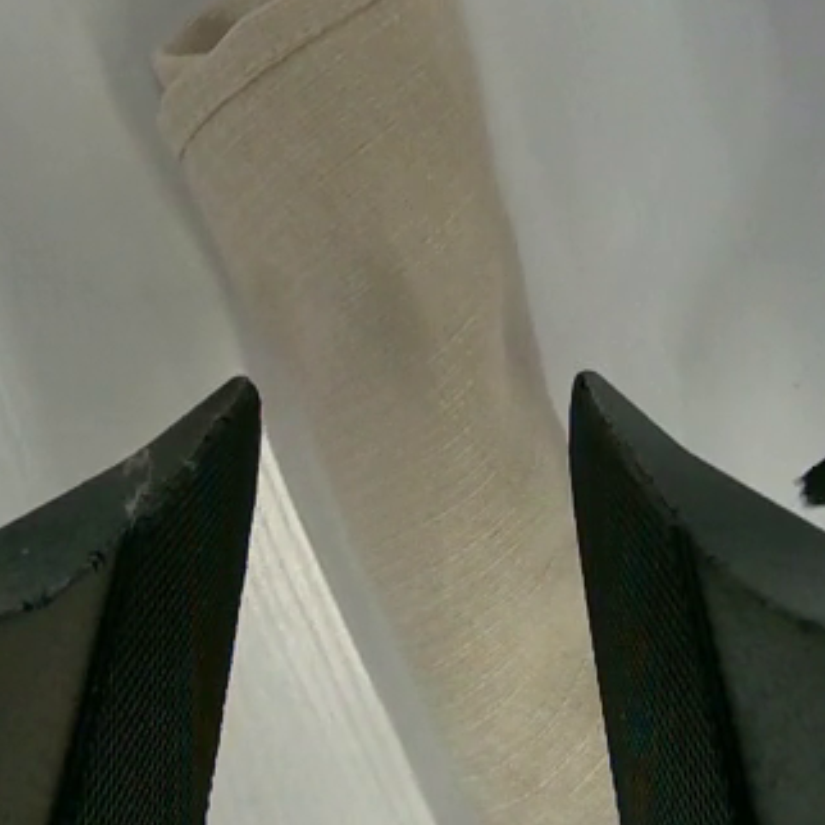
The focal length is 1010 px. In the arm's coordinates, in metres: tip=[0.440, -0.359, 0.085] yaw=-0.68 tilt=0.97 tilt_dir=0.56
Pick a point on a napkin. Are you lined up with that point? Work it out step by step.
Napkin: pixel (352, 234)
Where the gripper would land if it went straight down: (301, 367)
Offset right in the image ≈ 0.005 m
Offset up in the image ≈ 0.025 m
Image right, in the arm's axes = (cos(yaw), sin(yaw)) = (cos(-0.68), sin(-0.68)) = (0.778, -0.629)
Image up, in the arm's axes = (-sin(yaw), cos(yaw)) = (0.629, 0.778)
Move = offset right × image right + offset up × image up = 0.005 × (0.778, -0.629) + 0.025 × (0.629, 0.778) = (0.020, 0.016) m
Goal = tip + move = (0.440, -0.359) + (0.020, 0.016) = (0.460, -0.343) m
Length of the move = √(0.020² + 0.016²) = 0.026 m
Lined up (within 0.02 m)? 0.026 ≥ 0.02, so no
